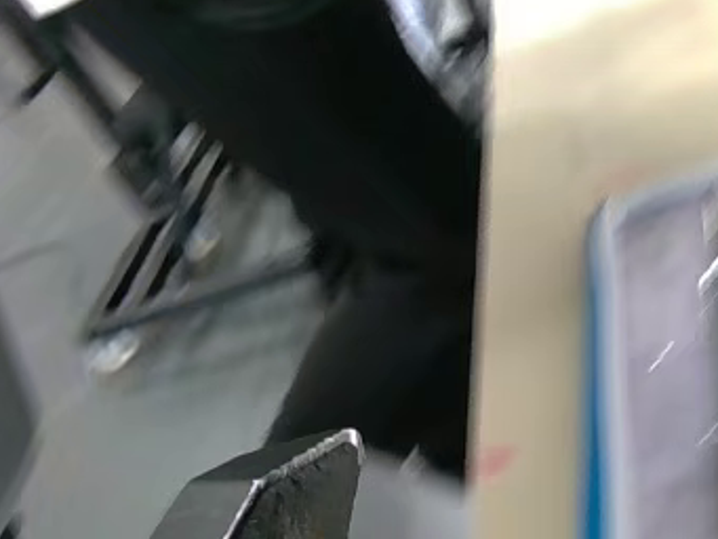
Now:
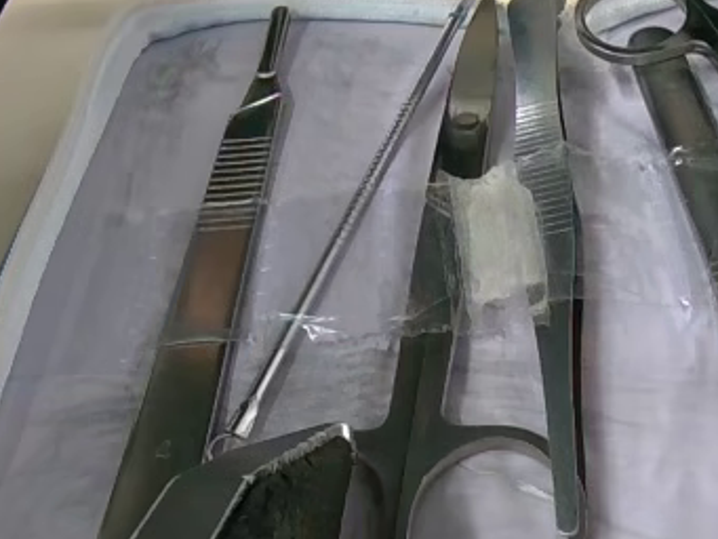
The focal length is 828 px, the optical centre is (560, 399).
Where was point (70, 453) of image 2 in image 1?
[692, 516]
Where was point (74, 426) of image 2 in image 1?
[688, 498]
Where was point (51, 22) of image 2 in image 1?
[539, 216]
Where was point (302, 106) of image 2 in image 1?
out of view
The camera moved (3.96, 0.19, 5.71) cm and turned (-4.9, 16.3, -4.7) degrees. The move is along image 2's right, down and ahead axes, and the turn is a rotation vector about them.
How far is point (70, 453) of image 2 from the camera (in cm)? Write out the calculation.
Match in image 1: (692, 516)
Lens distortion: small
Corrected for the turn = (692, 516) rotated by (4.9, -16.3, 4.7) degrees = (448, 444)
Shift in x = 448 - 70 = 378 px
Pixels from centre = 448 - 560 = -112 px
Depth = (focal length × move right - pixels from centre × move ahead) / shift = (828 × 3.96 - (-112) × 5.71) / 378 = (3278.88 - (-639.52)) / 378 = 3918.4 / 378 = 10.4 cm
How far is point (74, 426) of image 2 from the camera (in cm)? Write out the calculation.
Match in image 1: (688, 498)
Lens distortion: small
Corrected for the turn = (688, 498) rotated by (4.9, -16.3, 4.7) degrees = (445, 427)
Shift in x = 445 - 74 = 371 px
Pixels from centre = 445 - 560 = -115 px
Depth = (focal length × move right - pixels from centre × move ahead) / shift = (828 × 3.96 - (-115) × 5.71) / 371 = (3278.88 - (-656.65)) / 371 = 3935.53 / 371 = 10.6 cm
